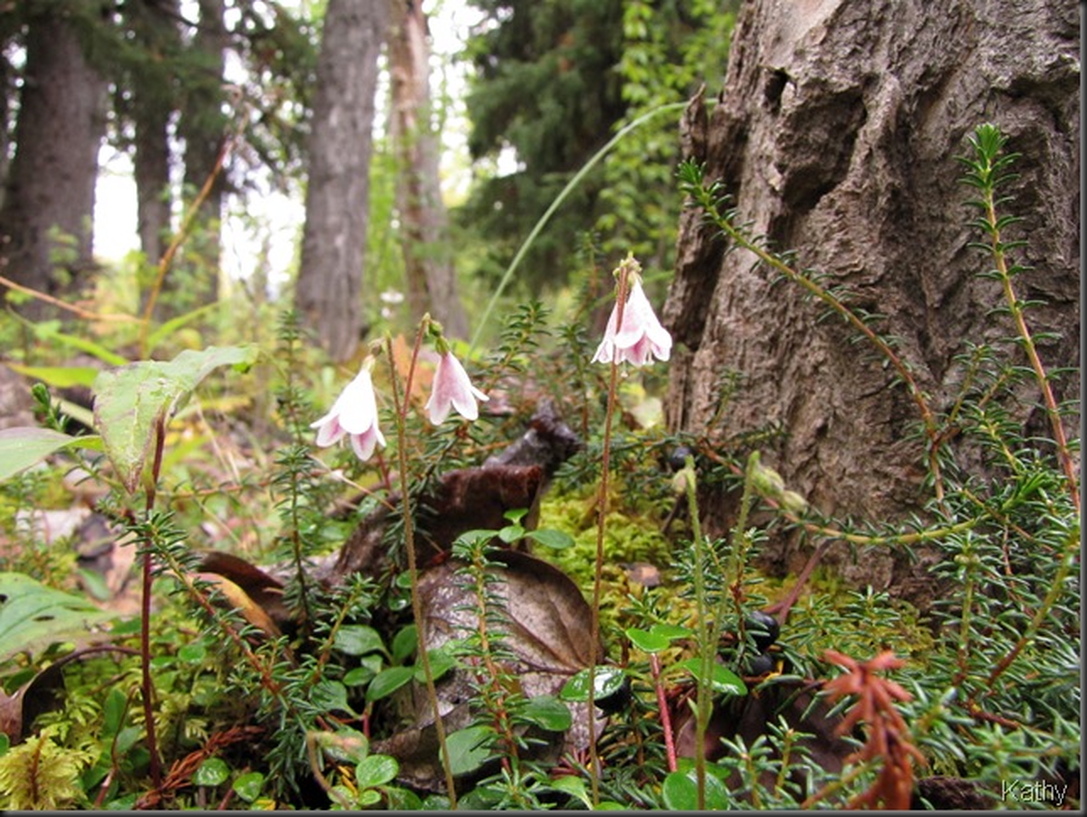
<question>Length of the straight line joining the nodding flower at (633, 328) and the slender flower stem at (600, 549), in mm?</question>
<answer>29 millimetres</answer>
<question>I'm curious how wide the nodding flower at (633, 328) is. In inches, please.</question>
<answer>0.3 inches</answer>
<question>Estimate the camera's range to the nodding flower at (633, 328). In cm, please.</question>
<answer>10.9 centimetres</answer>
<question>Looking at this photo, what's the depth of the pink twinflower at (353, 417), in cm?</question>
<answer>10.4 centimetres</answer>
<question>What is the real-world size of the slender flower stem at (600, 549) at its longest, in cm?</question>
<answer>6.8 centimetres</answer>
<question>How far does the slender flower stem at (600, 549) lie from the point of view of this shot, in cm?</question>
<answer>10.3 centimetres</answer>
